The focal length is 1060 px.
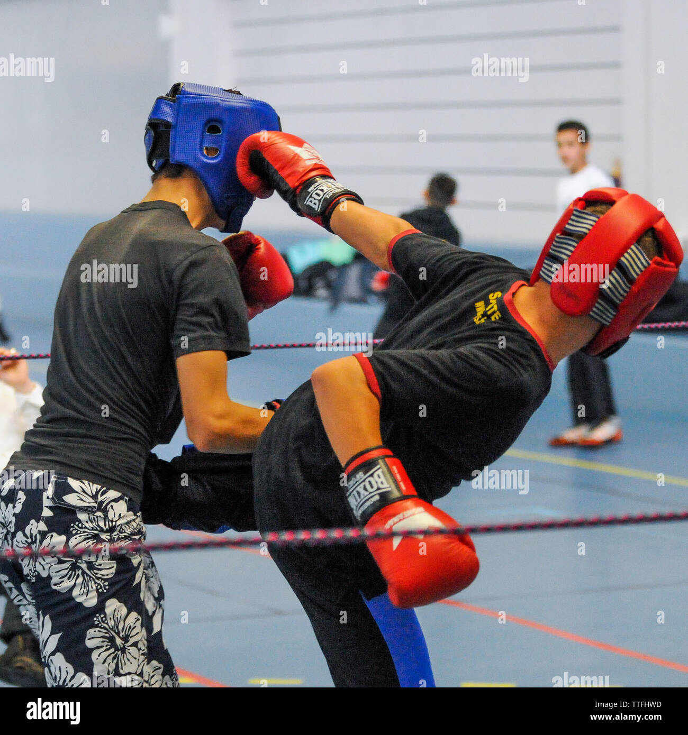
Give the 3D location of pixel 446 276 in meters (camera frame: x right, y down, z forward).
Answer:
(0.23, -0.20, 2.33)

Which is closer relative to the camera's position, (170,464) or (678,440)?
(170,464)

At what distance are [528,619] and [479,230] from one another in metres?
8.24

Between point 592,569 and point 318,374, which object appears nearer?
point 318,374

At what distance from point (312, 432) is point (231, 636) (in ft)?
7.14

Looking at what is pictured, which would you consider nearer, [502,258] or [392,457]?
[392,457]

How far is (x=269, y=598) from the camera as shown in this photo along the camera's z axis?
4605mm

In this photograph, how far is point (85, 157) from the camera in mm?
16578

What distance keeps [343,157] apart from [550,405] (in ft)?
19.1

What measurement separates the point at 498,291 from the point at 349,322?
7890 millimetres

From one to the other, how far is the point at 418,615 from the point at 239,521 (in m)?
2.02

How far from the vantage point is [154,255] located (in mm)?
2191

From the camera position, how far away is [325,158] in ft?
44.4

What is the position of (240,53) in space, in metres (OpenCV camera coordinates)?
(-1.40, -4.26, 14.36)

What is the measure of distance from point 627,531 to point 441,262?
3.73 metres

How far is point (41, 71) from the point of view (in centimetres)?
1756

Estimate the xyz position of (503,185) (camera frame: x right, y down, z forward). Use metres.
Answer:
(1.78, -2.03, 11.81)

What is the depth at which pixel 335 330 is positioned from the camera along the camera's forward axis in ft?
33.0

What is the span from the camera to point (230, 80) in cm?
1454

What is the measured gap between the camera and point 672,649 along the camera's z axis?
3.97 meters
